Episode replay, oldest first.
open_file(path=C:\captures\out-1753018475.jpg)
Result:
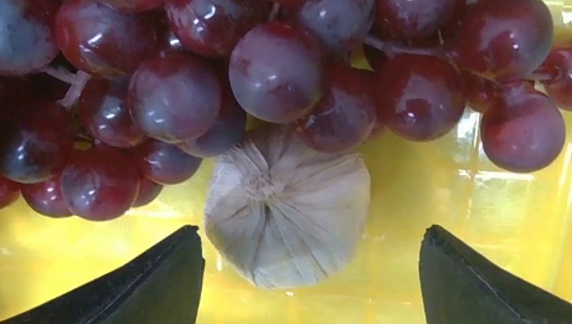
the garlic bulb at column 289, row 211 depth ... 14 cm
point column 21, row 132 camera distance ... 14 cm
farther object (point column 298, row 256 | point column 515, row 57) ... Point column 298, row 256
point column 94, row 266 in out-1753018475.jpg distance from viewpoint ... 20 cm
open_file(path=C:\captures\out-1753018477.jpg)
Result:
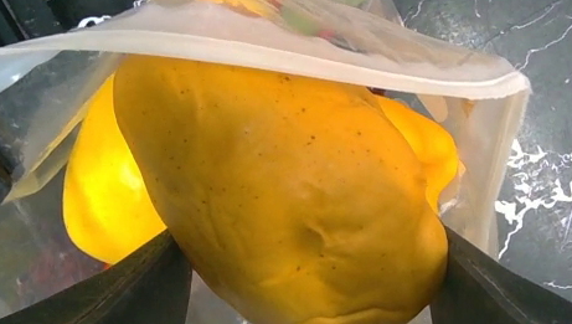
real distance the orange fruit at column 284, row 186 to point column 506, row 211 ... 26 cm
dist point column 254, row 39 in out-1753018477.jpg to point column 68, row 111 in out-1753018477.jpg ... 5 cm
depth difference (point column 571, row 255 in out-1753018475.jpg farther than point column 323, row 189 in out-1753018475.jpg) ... 3 cm
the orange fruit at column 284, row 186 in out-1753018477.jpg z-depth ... 11 cm
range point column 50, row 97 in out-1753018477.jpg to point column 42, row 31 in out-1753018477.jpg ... 28 cm
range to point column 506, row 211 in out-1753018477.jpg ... 32 cm
